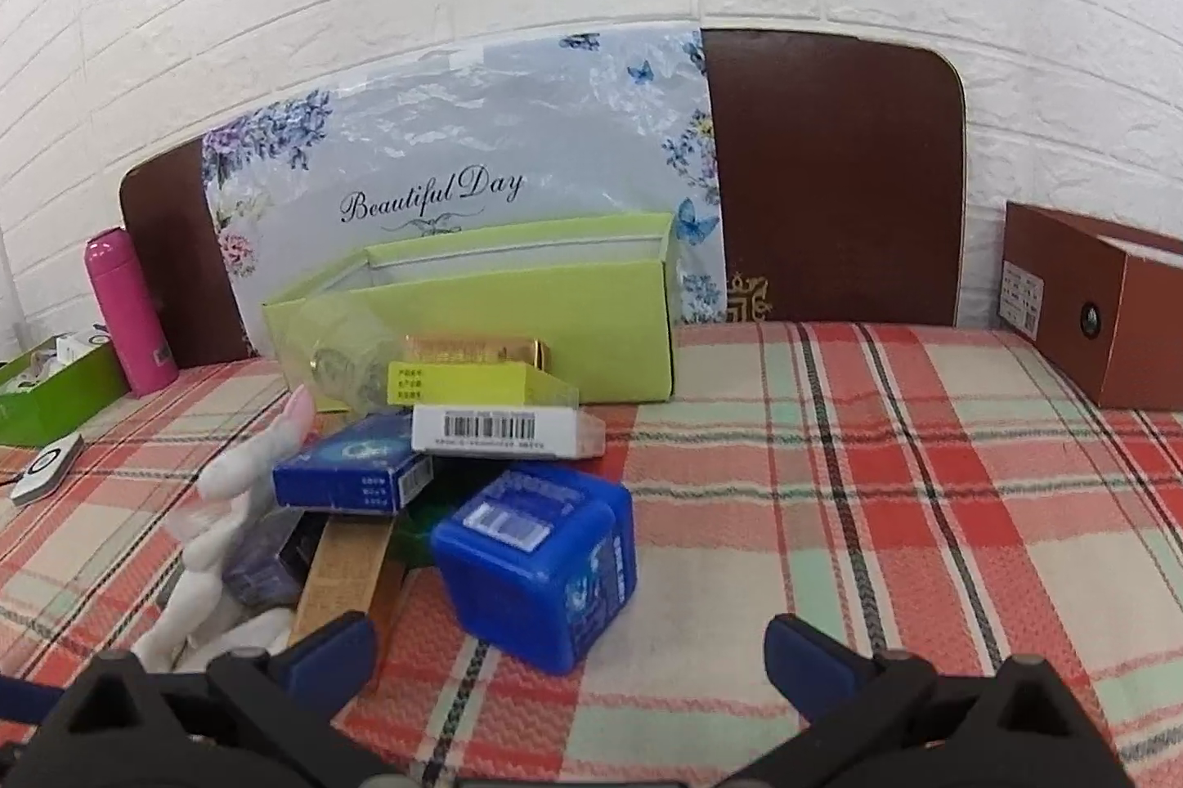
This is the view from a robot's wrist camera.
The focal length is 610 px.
- Does the blue plastic box at (x=535, y=565) measure wider than 3cm across? Write 1 for yes and 0 for no.
- 1
- Please tell me the depth of the lime-green box at (x=59, y=406) as seen from the camera.
- About 48.5cm from the camera.
- So how far is the pink bottle at (x=109, y=254) from the brown headboard at (x=840, y=141)?
- I get 70.3cm.
